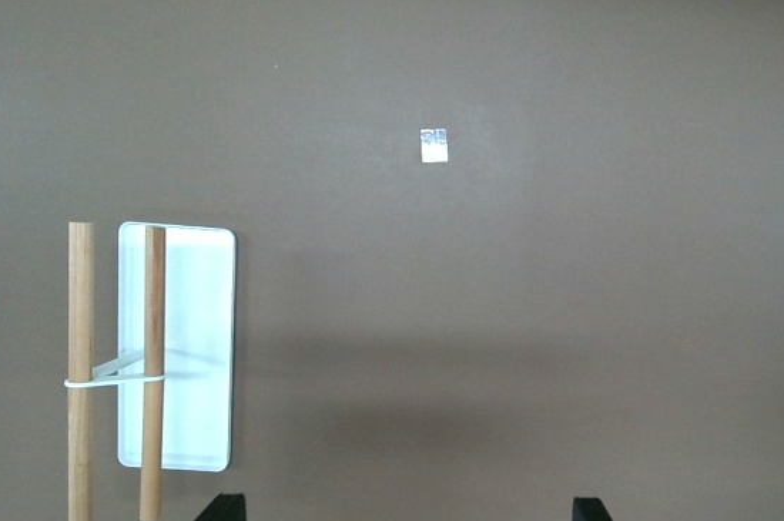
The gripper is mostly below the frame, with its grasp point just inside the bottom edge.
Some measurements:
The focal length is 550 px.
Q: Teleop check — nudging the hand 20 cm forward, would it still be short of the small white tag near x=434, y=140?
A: Yes
